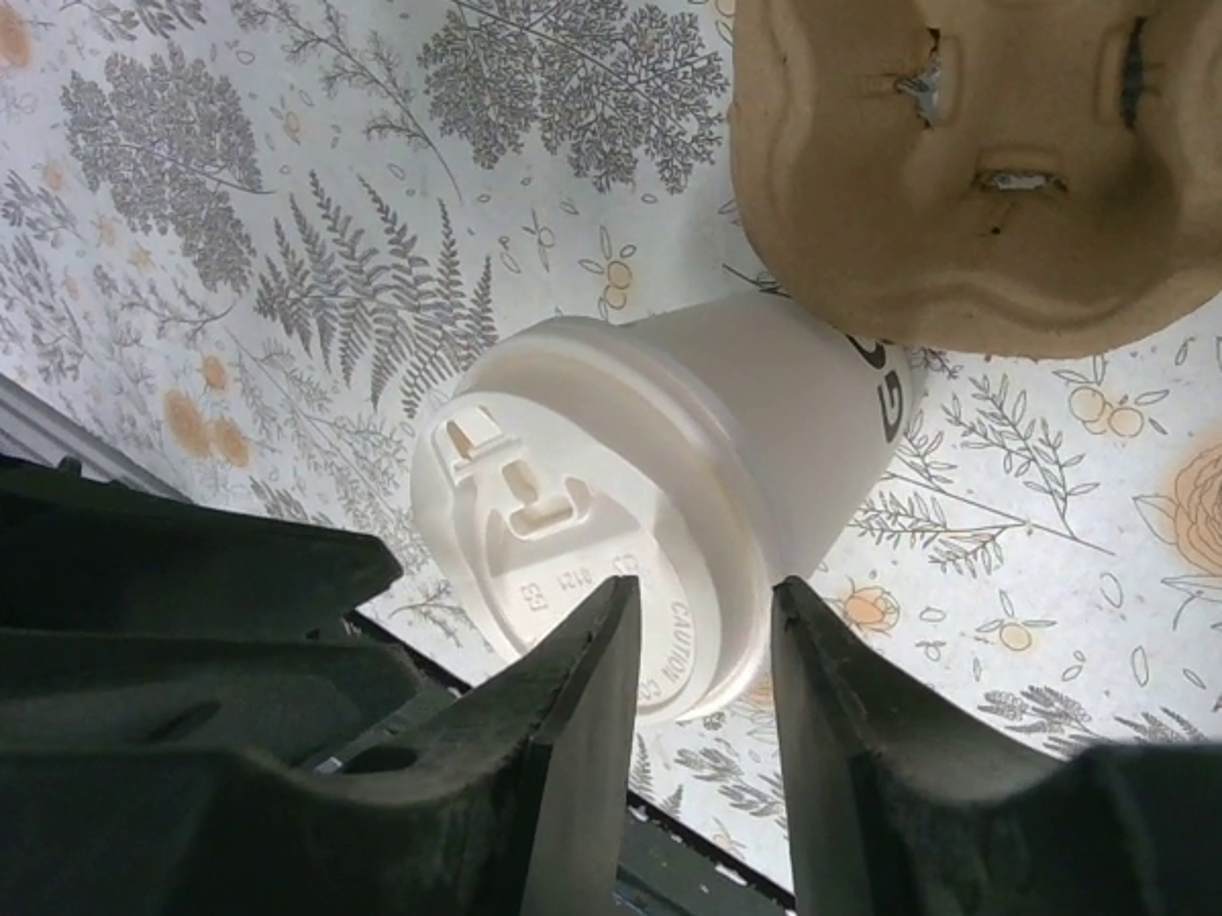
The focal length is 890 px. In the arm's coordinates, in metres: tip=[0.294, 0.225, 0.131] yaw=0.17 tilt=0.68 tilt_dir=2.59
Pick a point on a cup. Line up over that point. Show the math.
Cup: at (659, 449)
Going straight down, the gripper lands at: (732, 558)
Error right in the picture ≈ -0.013 m
Error up in the picture ≈ 0.018 m
Picture right, in the arm's axes = (cos(yaw), sin(yaw)) = (cos(0.17), sin(0.17)) = (0.986, 0.169)
Picture up, in the arm's axes = (-sin(yaw), cos(yaw)) = (-0.169, 0.986)
Move = error right · picture right + error up · picture up = -0.013 · (0.986, 0.169) + 0.018 · (-0.169, 0.986) = (-0.016, 0.016) m
Target = tip + move = (0.294, 0.225) + (-0.016, 0.016) = (0.278, 0.241) m
Length of the move = √((-0.016)² + 0.016²) = 0.023 m
Lined up before moving (within 0.02 m)? 0.023 ≥ 0.02, so no
